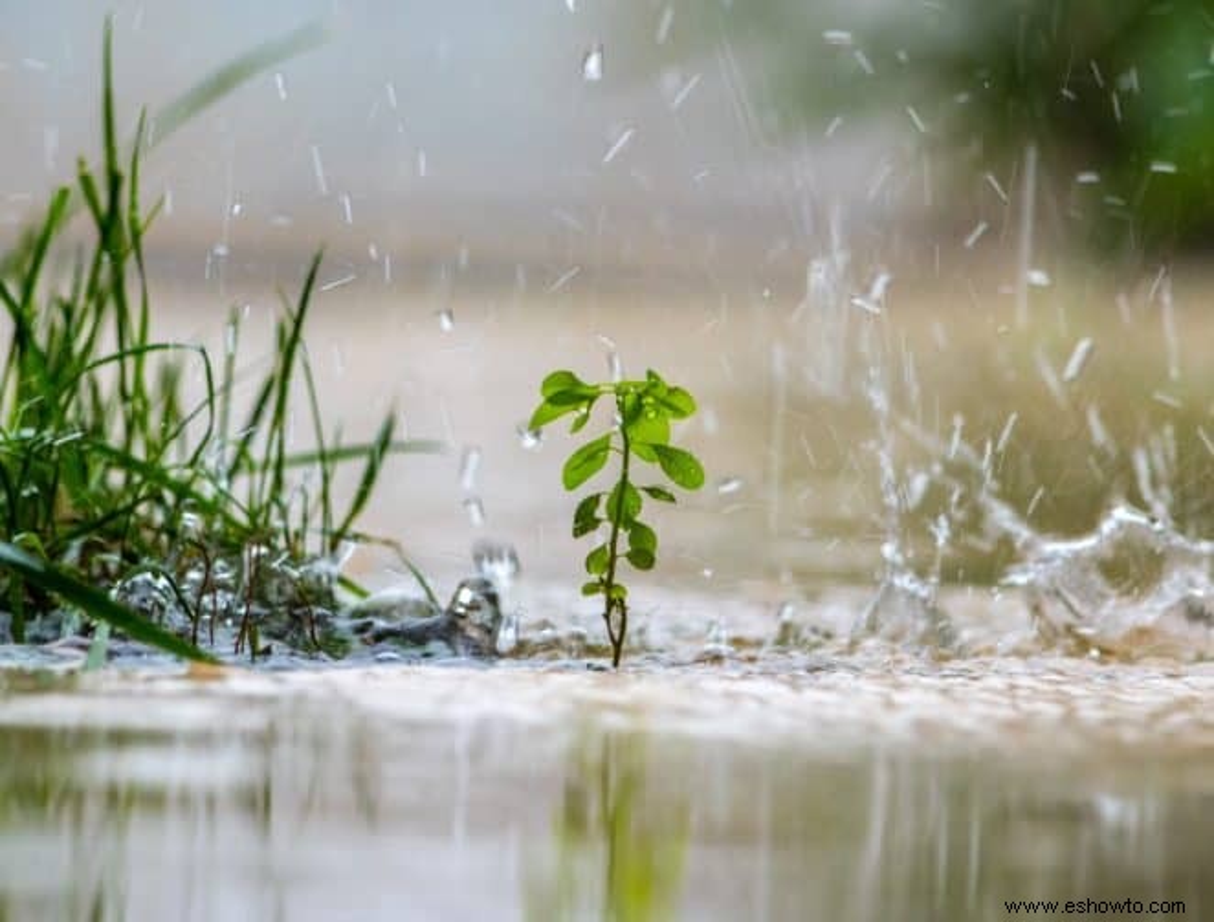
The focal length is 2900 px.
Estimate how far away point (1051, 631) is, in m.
0.717
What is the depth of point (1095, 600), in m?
0.725
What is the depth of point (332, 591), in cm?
69.0
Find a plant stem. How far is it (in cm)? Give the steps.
Position in the image: (615, 556)
Opposite edges: (615, 666), (622, 398)
Size in pixels = √((622 - 615)² + (666 - 398)²) = 268 px
True size ≈ 5.8 cm
Distance = focal length × true size / size in pixels = 2900 × 5.8 / 268 = 62.8 cm
